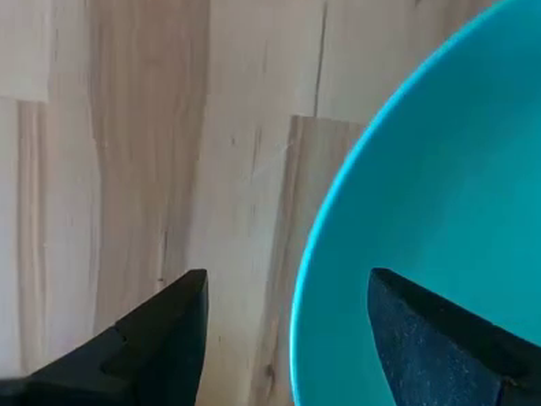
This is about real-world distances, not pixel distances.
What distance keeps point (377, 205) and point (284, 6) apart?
78 mm

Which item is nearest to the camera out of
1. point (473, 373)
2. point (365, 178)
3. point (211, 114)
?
point (473, 373)

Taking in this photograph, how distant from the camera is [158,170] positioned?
171 mm

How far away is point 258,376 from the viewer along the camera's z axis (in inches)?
7.73

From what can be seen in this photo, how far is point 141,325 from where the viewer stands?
0.07 metres

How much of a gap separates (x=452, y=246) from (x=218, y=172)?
0.10 metres

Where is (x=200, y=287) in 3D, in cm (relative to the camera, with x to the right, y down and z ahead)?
(-1.5, 1.8, 9.3)

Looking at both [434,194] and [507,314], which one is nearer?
[434,194]

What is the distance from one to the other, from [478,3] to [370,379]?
147mm

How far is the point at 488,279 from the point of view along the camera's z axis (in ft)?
0.60

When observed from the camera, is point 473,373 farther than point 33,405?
Yes

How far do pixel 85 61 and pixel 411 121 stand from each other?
116 mm

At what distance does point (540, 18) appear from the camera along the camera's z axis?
0.14 meters

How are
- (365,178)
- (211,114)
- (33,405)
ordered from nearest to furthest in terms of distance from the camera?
(33,405) < (365,178) < (211,114)

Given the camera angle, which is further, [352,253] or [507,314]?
[507,314]

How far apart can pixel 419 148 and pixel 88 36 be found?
0.406ft

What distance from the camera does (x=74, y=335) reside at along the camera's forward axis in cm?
18.6

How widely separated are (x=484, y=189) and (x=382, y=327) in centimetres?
10.1

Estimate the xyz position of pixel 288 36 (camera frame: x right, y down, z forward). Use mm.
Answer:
(6, -60, 162)

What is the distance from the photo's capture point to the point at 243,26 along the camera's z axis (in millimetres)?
160

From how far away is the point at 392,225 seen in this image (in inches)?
6.49

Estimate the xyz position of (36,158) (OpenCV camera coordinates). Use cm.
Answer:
(-9.0, -1.7, 16.7)

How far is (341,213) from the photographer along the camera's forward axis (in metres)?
0.15
